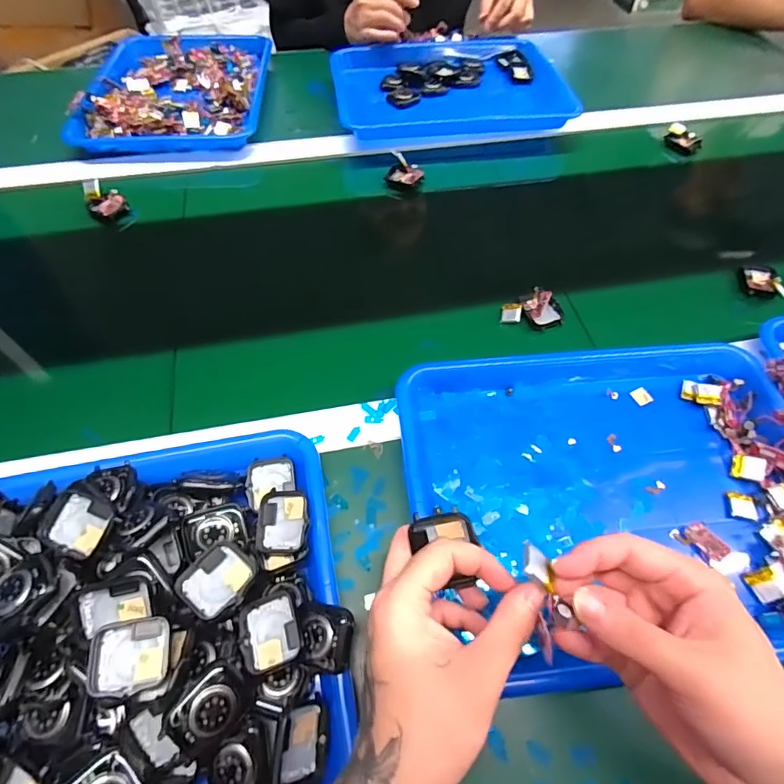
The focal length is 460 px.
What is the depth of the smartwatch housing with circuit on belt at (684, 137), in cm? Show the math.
Edge pixels: (667, 129), (697, 151)
Physical span ≈ 5.4 cm
Span in the image = √((697 - 667)² + (151 - 129)²) = 37 px
Depth = focal length × physical span / span in the image = 460 × 5.4 / 37 = 67.1 cm
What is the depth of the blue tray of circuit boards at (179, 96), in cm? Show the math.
Edge pixels: (70, 105), (263, 99)
Physical span ≈ 28.8 cm
Span in the image = √((263 - 70)² + (105 - 99)²) = 193 px
Depth = focal length × physical span / span in the image = 460 × 28.8 / 193 = 68.6 cm
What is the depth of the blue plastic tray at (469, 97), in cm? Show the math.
Edge pixels: (335, 97), (566, 81)
Physical span ≈ 35.4 cm
Span in the image = √((566 - 335)² + (97 - 81)²) = 232 px
Depth = focal length × physical span / span in the image = 460 × 35.4 / 232 = 70.2 cm
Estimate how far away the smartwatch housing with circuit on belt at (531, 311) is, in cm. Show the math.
Edge pixels: (500, 313), (563, 313)
Physical span ≈ 6.6 cm
Span in the image = 563 - 500 = 63 px
Depth = focal length × physical span / span in the image = 460 × 6.6 / 63 = 48.2 cm
